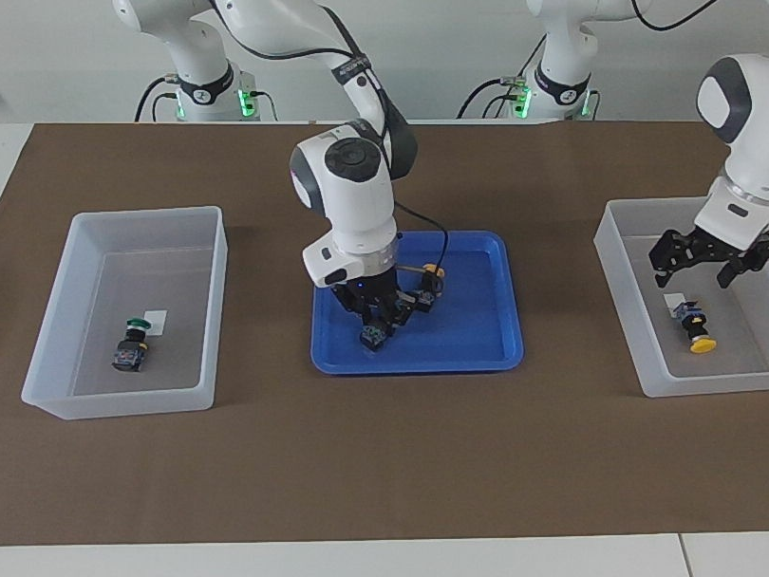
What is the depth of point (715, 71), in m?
0.687
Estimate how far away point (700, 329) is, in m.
0.953
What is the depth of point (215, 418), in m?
0.869
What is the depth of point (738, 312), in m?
0.994
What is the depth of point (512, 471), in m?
0.834
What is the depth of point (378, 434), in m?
0.860
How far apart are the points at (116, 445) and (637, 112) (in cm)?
196.0
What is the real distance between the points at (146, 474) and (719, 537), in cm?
79.4
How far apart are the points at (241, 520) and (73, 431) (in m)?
0.288
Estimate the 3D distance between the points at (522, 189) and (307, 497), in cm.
68.1
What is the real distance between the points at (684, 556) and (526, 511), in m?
0.213
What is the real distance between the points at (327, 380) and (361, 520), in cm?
20.7
